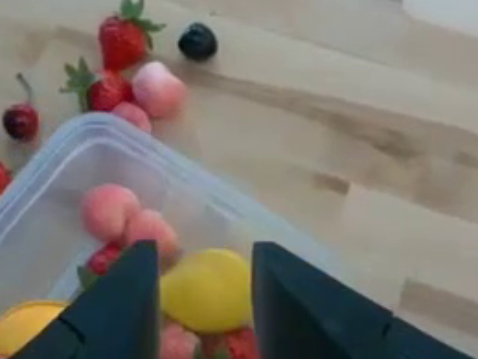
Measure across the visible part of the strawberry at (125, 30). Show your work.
Physical size ≈ 3.3 cm
Endpoints: (110, 15), (147, 52)
Size in the image = √((147 - 110)² + (52 - 15)²) = 52 px
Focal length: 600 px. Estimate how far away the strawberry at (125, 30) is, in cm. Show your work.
Distance from the camera = focal length · physical size / size in the image = 600 · 3.3 / 52 = 38.1 cm
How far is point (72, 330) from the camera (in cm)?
7.1
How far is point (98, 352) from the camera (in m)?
0.065
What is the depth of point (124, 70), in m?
0.400
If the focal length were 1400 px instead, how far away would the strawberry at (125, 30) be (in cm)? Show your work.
Distance from the camera = focal length · physical size / size in the image = 1400 · 3.3 / 52 = 88.8 cm
